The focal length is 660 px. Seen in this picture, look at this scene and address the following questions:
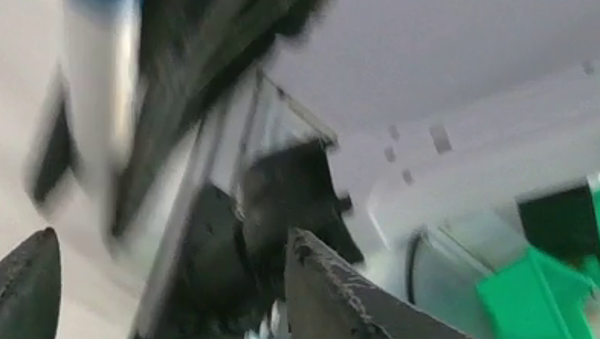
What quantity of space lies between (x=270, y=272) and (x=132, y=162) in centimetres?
30.4

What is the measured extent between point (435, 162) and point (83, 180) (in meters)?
0.284

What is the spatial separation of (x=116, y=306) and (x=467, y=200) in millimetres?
233

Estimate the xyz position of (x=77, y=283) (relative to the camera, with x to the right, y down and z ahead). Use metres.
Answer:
(-0.148, 0.076, 0.419)

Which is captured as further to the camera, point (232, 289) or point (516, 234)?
point (516, 234)

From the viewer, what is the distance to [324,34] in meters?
0.704

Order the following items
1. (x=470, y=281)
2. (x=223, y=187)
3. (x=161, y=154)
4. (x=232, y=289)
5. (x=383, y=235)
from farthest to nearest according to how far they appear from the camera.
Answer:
(x=470, y=281) > (x=223, y=187) > (x=232, y=289) > (x=383, y=235) > (x=161, y=154)

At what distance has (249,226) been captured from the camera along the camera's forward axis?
42.6 cm

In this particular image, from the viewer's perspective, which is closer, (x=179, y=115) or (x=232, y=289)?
(x=179, y=115)

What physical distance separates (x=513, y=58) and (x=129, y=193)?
2.078 ft

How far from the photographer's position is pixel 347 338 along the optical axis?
0.315 feet

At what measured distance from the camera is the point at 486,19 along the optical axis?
682 millimetres

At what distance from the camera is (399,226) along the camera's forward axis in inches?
15.83

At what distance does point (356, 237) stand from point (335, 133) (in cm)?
39.2

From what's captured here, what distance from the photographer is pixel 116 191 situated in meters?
0.136

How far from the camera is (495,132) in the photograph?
0.393 metres

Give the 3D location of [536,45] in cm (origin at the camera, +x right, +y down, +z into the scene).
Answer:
(22.9, -12.3, 69.7)

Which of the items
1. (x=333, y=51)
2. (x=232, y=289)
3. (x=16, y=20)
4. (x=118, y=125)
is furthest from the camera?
(x=333, y=51)

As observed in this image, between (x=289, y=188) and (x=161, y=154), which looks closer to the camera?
(x=161, y=154)

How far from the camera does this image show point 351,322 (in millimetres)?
95

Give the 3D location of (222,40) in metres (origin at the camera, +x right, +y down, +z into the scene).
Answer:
(-0.017, -0.028, 0.141)

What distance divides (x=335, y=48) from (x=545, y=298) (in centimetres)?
34.9

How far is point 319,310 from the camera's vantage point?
0.114 metres
